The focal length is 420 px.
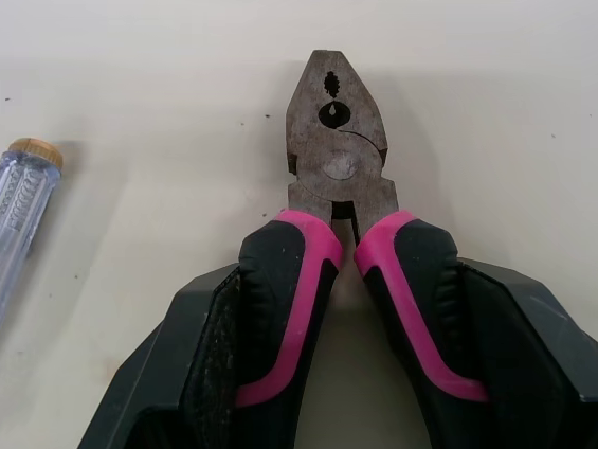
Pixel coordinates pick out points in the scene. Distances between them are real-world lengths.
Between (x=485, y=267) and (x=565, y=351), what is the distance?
0.074 ft

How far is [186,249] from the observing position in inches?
4.45

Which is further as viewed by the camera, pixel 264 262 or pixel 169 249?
pixel 169 249

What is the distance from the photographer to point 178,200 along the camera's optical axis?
0.395ft

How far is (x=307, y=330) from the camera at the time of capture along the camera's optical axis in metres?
0.077

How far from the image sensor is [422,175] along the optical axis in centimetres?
12.1

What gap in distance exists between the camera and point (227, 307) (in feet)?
0.238

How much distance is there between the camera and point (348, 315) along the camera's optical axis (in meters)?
0.104

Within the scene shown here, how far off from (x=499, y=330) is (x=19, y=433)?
0.103 metres

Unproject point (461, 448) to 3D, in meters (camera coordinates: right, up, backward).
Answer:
(0.027, -0.037, -0.067)

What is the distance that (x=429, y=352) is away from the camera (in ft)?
0.243

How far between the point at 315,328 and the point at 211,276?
2.2 cm

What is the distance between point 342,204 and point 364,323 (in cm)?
3.0

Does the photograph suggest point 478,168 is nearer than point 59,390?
No

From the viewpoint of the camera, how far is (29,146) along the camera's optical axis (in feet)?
0.366

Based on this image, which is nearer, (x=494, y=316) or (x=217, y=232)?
(x=494, y=316)

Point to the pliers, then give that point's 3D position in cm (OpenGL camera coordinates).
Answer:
(336, 138), at (0.9, 2.1, -10.4)

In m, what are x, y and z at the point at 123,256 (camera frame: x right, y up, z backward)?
(-0.047, -0.009, -0.113)
